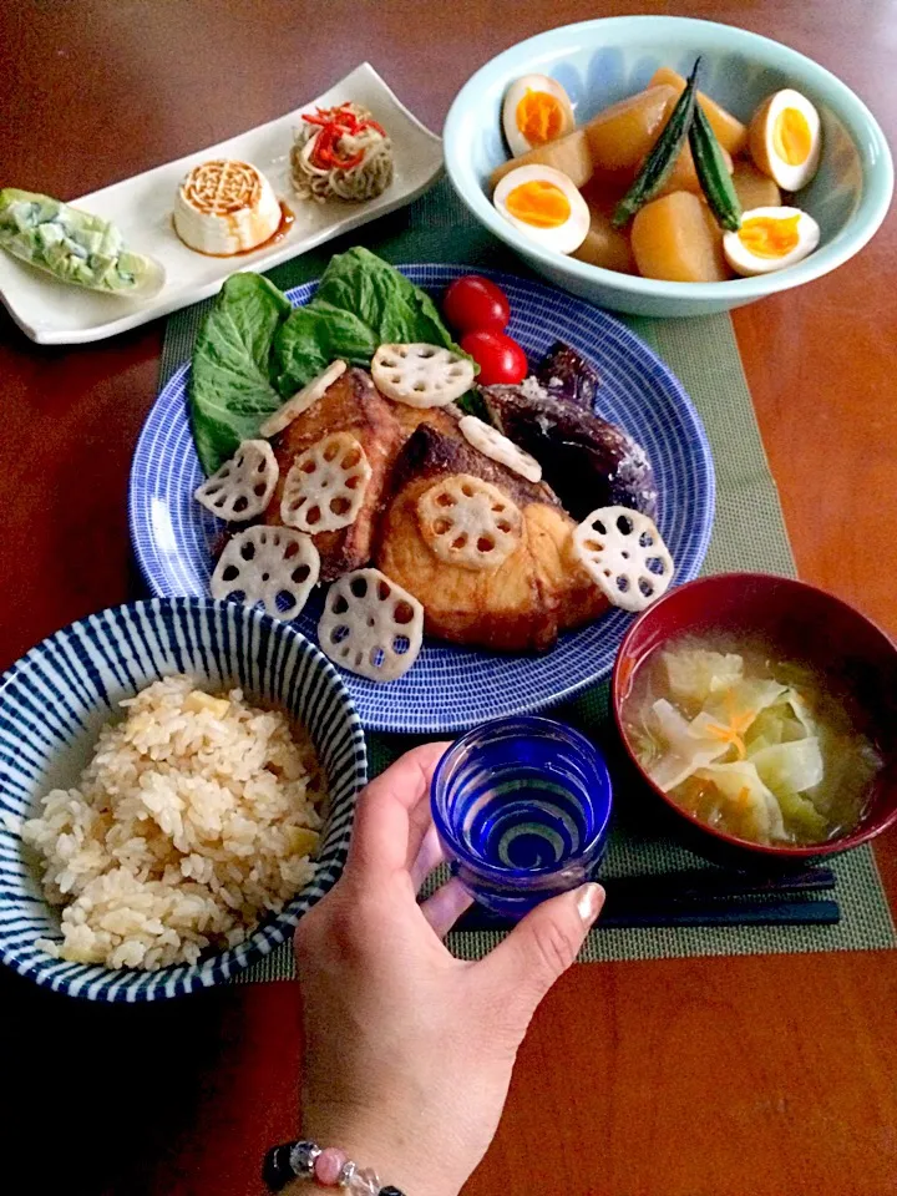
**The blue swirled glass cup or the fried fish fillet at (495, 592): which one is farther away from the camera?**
fried fish fillet

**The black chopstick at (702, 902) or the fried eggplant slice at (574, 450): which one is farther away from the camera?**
fried eggplant slice

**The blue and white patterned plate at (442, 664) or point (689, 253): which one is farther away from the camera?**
point (689, 253)

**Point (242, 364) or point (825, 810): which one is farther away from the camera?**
point (242, 364)

